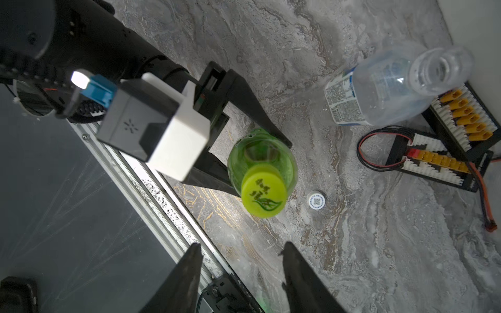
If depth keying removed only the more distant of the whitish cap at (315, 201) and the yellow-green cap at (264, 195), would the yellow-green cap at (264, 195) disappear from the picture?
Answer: No.
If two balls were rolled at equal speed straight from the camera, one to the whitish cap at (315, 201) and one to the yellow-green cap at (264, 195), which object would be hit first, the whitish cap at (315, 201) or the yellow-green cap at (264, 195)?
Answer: The yellow-green cap.
